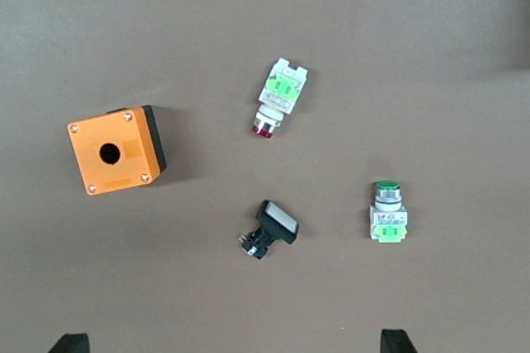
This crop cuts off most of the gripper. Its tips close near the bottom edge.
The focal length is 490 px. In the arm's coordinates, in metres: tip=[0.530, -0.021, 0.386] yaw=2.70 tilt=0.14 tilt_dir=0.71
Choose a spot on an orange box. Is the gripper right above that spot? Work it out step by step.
Orange box: pixel (118, 145)
Where the gripper would land: (280, 136)
Error right in the image ≈ -0.161 m
Error up in the image ≈ 0.004 m
Image right, in the arm's axes = (cos(yaw), sin(yaw)) = (cos(2.70), sin(2.70)) = (-0.904, 0.427)
Image up, in the arm's axes = (-sin(yaw), cos(yaw)) = (-0.427, -0.904)
Move = error right · image right + error up · image up = -0.161 · (-0.904, 0.427) + 0.004 · (-0.427, -0.904) = (0.144, -0.072) m
Goal = tip + move = (0.530, -0.021) + (0.144, -0.072) = (0.674, -0.093) m
Distance to move = √(0.144² + (-0.072)²) = 0.161 m
Lined up (within 0.02 m)? 0.161 ≥ 0.02, so no
